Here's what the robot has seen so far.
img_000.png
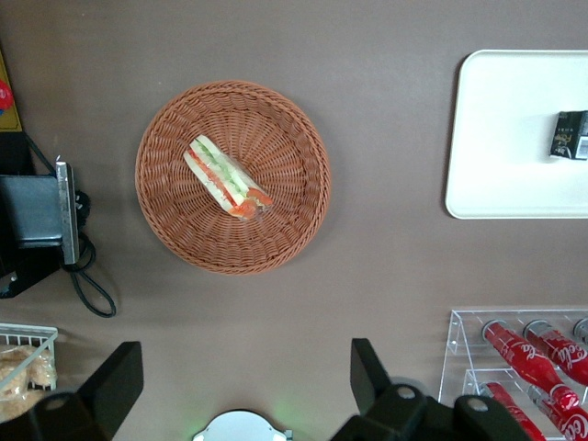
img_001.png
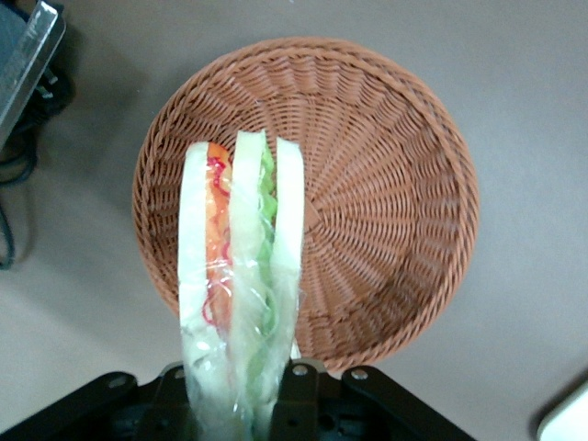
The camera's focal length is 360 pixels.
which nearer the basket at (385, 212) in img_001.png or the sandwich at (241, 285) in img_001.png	the sandwich
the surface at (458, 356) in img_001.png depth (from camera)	385 mm
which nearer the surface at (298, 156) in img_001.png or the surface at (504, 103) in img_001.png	the surface at (298, 156) in img_001.png
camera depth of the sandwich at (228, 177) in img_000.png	484 mm
